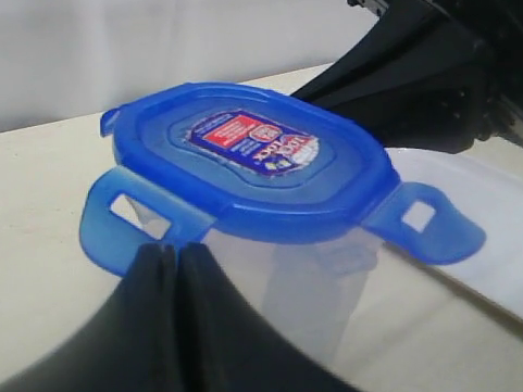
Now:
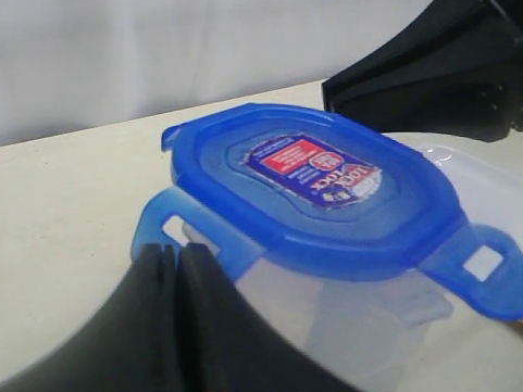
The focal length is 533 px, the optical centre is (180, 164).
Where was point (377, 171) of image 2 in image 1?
[314, 139]
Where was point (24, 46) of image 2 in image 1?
out of view
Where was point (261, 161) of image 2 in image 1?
[203, 137]
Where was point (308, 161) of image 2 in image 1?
[248, 134]
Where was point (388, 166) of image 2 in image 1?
[324, 135]
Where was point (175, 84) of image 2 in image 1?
[147, 76]
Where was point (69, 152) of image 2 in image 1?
[39, 144]
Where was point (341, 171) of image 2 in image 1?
[280, 141]
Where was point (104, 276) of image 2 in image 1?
[72, 263]
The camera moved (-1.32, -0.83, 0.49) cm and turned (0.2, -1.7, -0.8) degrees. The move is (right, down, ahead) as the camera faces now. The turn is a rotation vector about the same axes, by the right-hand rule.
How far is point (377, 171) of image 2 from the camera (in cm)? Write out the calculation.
In image 1: (314, 139)
Lens distortion: small
Corrected for the turn = (314, 139) rotated by (-0.2, 1.7, 0.8) degrees = (331, 143)
Shift in x = 331 - 377 = -46 px
Pixels from centre = 331 - 180 = 151 px
Depth = (focal length × move right - pixels from centre × move ahead) / shift = (533 × (-1.32) - 151 × 0.49) / (-46) = (-703.56 - 73.99) / (-46) = -777.55 / (-46) = 16.9 cm
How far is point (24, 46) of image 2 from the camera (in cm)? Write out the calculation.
In image 1: out of view, so can't triangulate
Depth ≈ 50.8 cm
